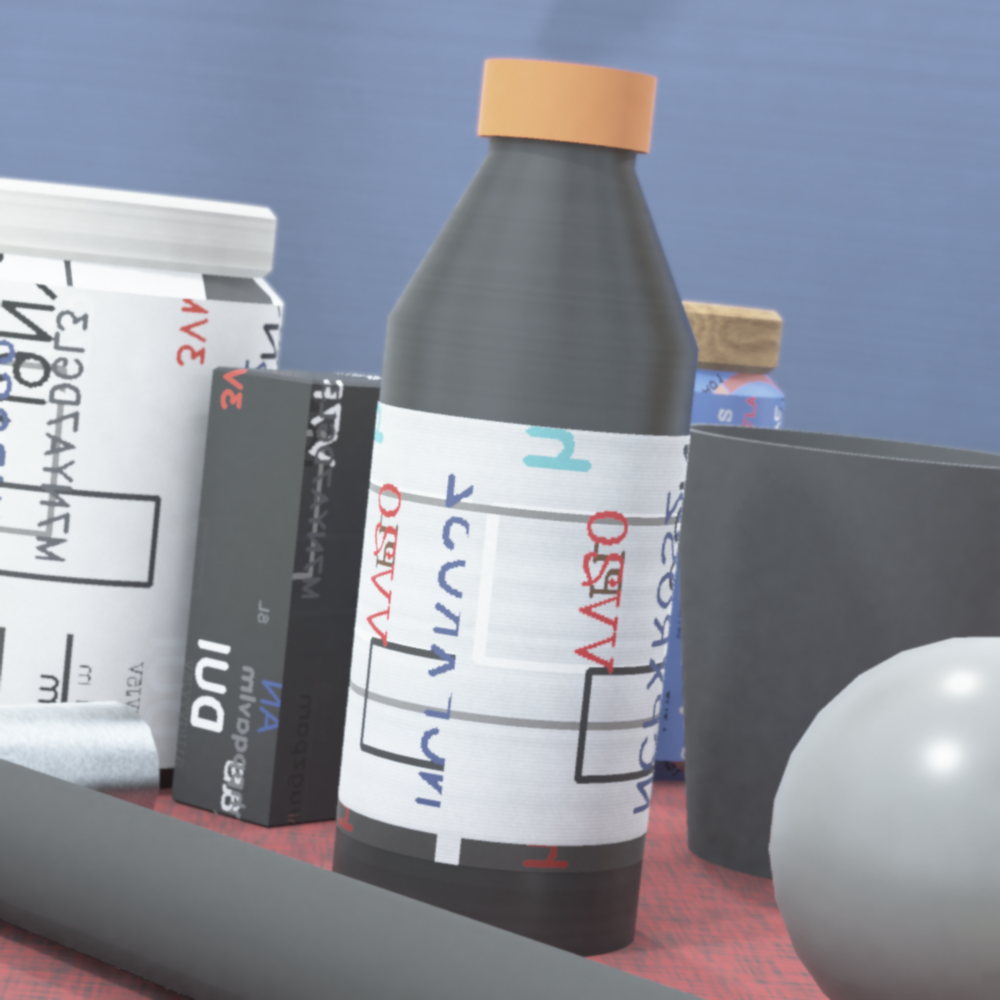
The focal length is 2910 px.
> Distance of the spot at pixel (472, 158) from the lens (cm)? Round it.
119
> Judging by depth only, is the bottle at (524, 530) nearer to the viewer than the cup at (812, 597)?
yes
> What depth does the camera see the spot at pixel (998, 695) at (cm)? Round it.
43
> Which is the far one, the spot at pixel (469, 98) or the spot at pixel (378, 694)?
spot at pixel (469, 98)
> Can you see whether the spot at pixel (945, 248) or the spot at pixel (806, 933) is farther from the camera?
spot at pixel (945, 248)
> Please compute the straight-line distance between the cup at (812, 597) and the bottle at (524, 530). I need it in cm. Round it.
10
